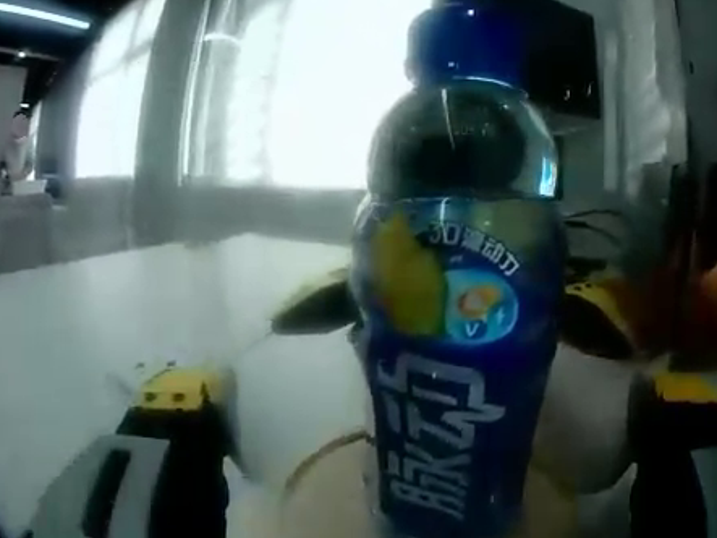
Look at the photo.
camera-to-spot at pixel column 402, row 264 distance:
0.08 metres
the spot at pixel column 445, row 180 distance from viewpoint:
0.08 metres
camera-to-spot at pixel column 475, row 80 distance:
0.08 metres
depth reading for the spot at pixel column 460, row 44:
0.07 metres
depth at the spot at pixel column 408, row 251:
0.08 metres
